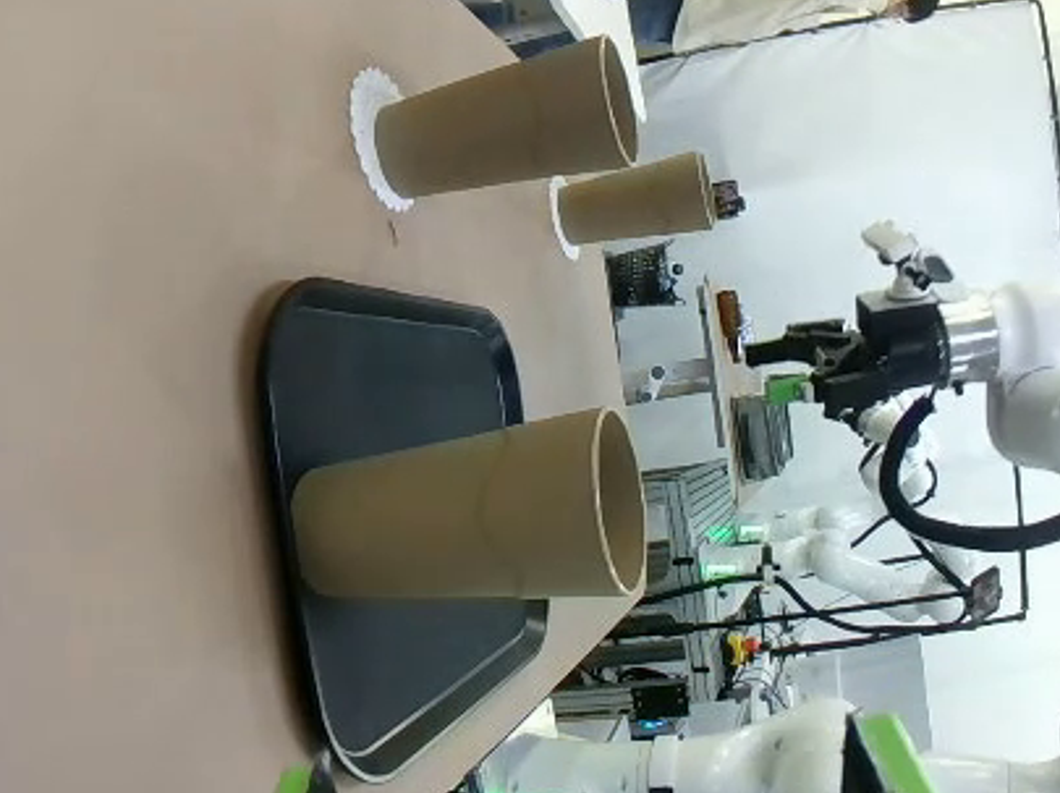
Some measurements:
**Looking at this picture, how long is the cup seen at (524, 509)?
[A] 8.5 cm
[B] 16.7 cm**
[B]

**In the real world, how wide is the cup seen at (524, 509)?
[A] 3.3 cm
[B] 7.3 cm
[C] 1.5 cm**
[B]

**how far away is the cup seen at (524, 509) from the camera in this shot
[A] 38.4 cm
[B] 15.9 cm
[C] 24.7 cm
[D] 59.8 cm**
[A]

**what is distance of the black tray to the camera
[A] 53.5 cm
[B] 17.9 cm
[C] 30.9 cm**
[A]

